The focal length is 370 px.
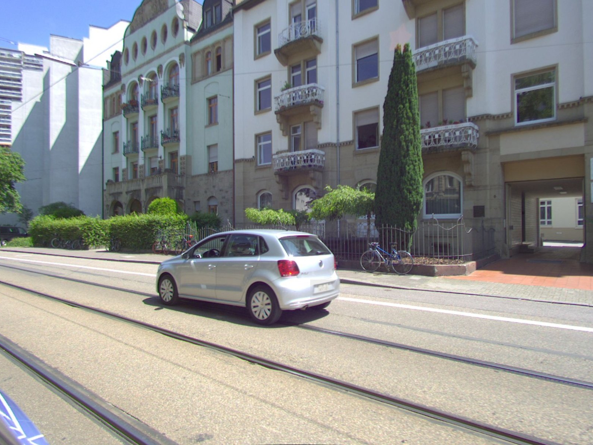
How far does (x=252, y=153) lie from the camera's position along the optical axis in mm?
24331

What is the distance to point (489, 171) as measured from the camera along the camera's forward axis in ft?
49.5

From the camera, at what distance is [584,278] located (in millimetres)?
9964

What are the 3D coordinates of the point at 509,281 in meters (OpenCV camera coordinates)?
(5.67, 1.52, 9.80)

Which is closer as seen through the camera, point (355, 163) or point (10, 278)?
point (10, 278)

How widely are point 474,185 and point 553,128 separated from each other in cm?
330

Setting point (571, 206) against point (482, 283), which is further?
point (571, 206)

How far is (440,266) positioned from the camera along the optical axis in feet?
35.3

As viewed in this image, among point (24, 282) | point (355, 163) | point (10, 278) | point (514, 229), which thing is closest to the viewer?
point (24, 282)

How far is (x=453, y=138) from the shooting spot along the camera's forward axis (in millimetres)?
14996

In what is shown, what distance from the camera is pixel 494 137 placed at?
14998 millimetres

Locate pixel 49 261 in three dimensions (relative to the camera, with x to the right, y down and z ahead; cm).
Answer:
(-1242, 192, 1872)

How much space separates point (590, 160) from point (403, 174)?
709 centimetres

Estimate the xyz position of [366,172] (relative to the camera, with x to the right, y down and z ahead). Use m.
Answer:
(3.61, -2.52, 18.96)

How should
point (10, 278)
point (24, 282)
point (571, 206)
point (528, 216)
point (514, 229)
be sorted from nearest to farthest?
point (24, 282) → point (10, 278) → point (514, 229) → point (528, 216) → point (571, 206)

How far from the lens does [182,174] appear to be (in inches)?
1103

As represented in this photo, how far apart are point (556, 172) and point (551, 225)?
79.4 feet

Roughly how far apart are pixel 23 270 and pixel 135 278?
234 inches

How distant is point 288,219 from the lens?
16.7m

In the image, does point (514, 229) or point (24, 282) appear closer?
point (24, 282)

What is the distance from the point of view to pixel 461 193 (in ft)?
52.1

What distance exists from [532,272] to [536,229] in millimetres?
16319

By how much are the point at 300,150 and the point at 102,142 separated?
3155 cm
